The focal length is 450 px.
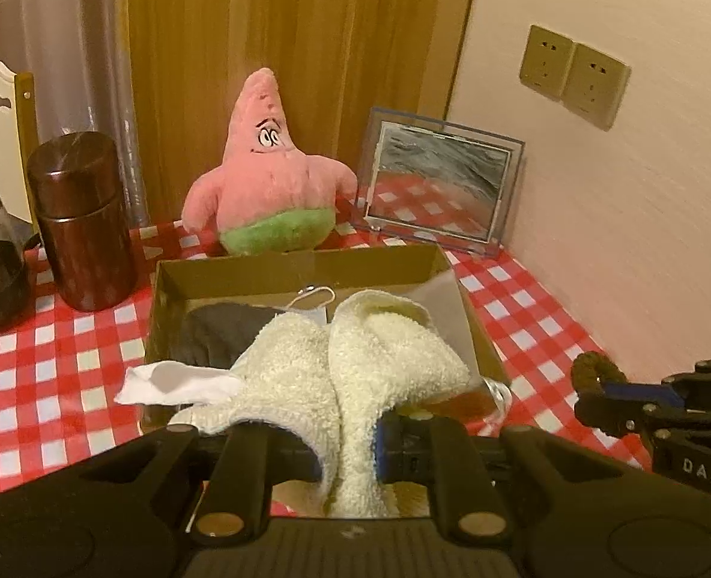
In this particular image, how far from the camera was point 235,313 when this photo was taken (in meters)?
0.414

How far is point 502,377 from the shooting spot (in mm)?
410

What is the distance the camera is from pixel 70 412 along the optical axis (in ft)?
1.249

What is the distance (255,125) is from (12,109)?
67.3cm

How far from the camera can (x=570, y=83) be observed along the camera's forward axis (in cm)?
48.7

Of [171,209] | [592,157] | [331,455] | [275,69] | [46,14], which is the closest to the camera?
[331,455]

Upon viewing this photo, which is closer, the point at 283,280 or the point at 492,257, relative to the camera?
the point at 283,280

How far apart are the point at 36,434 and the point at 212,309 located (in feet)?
0.773

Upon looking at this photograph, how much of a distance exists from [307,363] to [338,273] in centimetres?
41.3

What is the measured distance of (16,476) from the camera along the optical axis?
1.026 ft

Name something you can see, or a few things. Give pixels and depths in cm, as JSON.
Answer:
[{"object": "pink star plush", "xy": [271, 178], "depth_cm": 50.8}, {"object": "cream towel", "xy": [346, 364], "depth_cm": 13.0}, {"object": "brown canister", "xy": [84, 220], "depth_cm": 41.0}, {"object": "cardboard box", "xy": [304, 268], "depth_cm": 52.4}]

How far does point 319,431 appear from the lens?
0.344 feet

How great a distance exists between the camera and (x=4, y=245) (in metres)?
0.414

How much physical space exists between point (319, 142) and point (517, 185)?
31.0cm

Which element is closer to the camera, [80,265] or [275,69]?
[80,265]

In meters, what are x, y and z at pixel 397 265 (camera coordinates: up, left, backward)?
(0.029, -0.052, -0.555)

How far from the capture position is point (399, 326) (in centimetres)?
15.8

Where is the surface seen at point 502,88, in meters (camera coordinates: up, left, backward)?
(0.303, -0.223, -0.603)
